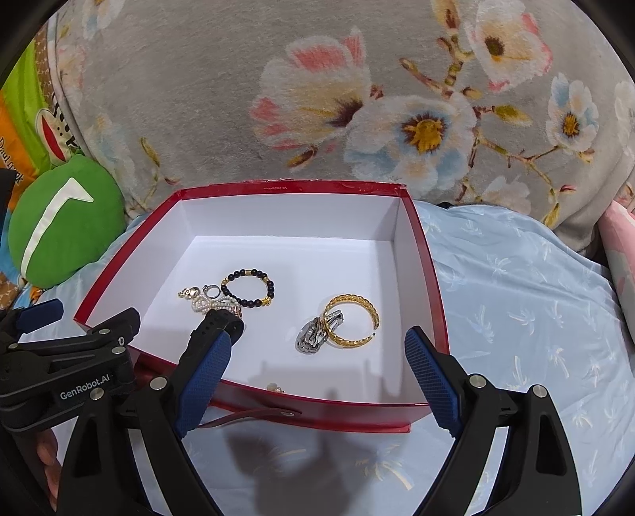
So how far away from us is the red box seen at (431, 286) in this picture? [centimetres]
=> about 17.2 cm
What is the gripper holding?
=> Nothing, it's empty.
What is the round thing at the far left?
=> A green cushion or plush
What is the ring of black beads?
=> It is a beaded bracelet.
